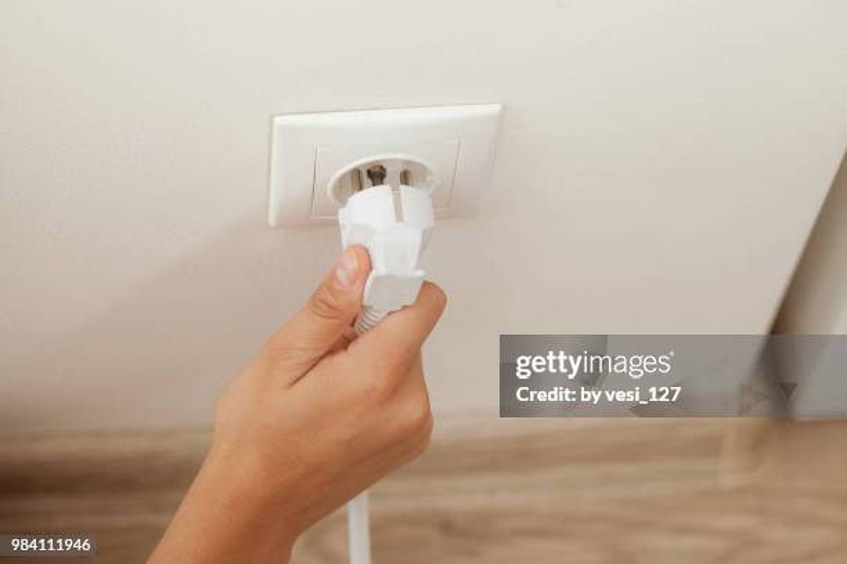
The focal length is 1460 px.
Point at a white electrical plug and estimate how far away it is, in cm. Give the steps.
Location: (388, 245)
Edges: (384, 317), (390, 185)
Apparent span = √((390 - 384)² + (317 - 185)²) = 132 px
Real span ≈ 5.6 cm
Depth = focal length × real span / apparent span = 1460 × 5.6 / 132 = 61.9 cm
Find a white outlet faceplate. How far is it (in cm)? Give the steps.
Location: (378, 137)
Edges: (270, 170), (494, 140)
Apparent span = √((494 - 270)² + (170 - 140)²) = 226 px
Real span ≈ 9.9 cm
Depth = focal length × real span / apparent span = 1460 × 9.9 / 226 = 64.0 cm
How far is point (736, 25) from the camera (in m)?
0.614
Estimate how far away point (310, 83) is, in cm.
60.9
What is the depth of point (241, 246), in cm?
70.9
